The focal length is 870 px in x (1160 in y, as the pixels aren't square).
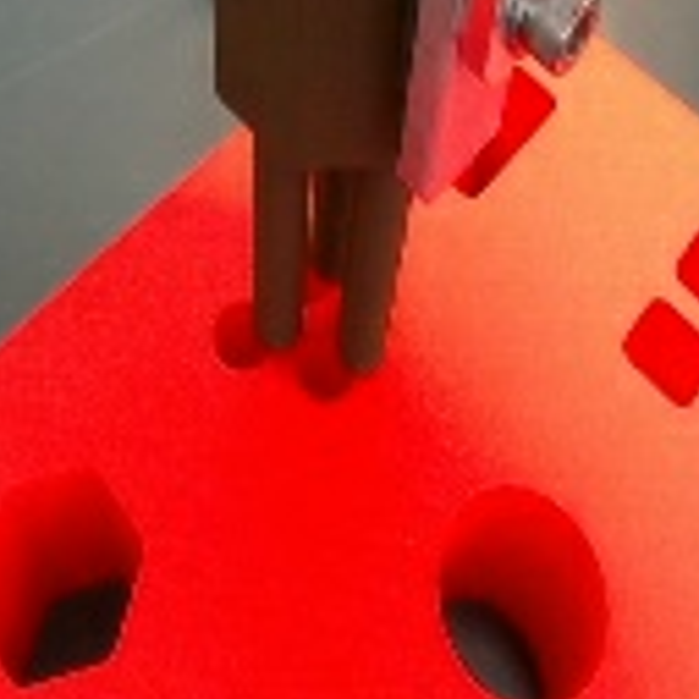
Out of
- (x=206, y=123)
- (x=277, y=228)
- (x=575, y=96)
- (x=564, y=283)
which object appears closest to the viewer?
(x=277, y=228)

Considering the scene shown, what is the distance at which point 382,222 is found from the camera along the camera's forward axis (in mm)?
164

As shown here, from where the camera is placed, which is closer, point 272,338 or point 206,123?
point 272,338

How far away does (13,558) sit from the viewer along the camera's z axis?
19.3 cm

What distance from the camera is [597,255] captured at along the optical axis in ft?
0.73

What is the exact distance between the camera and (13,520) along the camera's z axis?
18.9 cm

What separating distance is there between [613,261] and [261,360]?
0.301 ft

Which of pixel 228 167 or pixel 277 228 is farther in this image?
pixel 228 167

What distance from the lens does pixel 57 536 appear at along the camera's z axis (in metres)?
0.20

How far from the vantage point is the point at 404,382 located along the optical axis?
0.20 metres

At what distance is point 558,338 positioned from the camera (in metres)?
0.21

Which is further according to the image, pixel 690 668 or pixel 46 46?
pixel 46 46

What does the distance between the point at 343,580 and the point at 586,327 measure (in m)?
0.08

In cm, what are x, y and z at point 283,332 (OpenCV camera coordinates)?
(-1.5, -0.3, 19.1)

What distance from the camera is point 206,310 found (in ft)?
0.68

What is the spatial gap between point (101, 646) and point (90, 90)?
0.15m

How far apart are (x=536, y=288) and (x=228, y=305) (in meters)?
0.08

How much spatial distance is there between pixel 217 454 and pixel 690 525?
10.4 centimetres

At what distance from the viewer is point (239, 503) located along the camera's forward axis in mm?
188

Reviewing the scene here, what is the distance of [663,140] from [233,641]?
0.16 meters

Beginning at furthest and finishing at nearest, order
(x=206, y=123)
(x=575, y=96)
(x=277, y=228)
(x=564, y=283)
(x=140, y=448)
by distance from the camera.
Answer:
(x=206, y=123), (x=575, y=96), (x=564, y=283), (x=140, y=448), (x=277, y=228)

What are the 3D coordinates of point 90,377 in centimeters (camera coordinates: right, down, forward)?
(-6.0, 0.5, 19.7)

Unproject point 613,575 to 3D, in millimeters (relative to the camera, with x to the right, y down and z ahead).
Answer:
(55, 35, 189)
